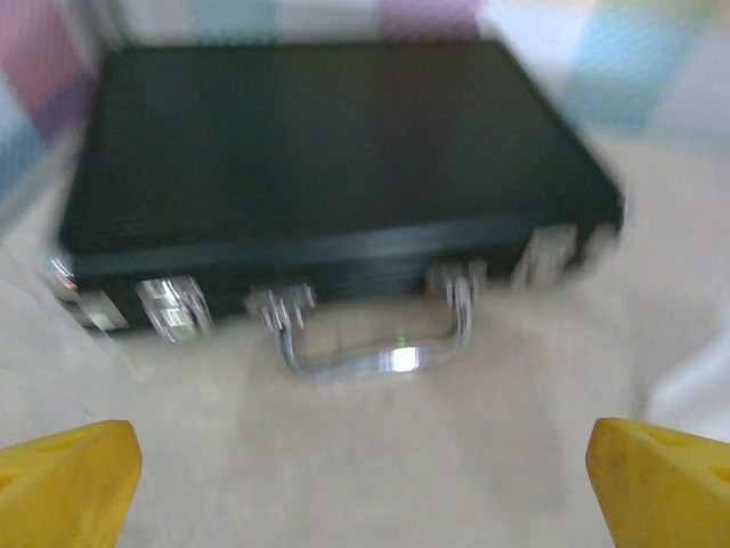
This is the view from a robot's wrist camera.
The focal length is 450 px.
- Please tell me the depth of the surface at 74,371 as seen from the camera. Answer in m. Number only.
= 0.227
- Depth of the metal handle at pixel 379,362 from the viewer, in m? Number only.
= 0.234
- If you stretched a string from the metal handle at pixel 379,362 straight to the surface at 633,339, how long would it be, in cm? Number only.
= 15.4
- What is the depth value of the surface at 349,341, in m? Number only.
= 0.247
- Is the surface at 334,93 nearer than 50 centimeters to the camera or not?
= yes
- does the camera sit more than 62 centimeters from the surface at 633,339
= no
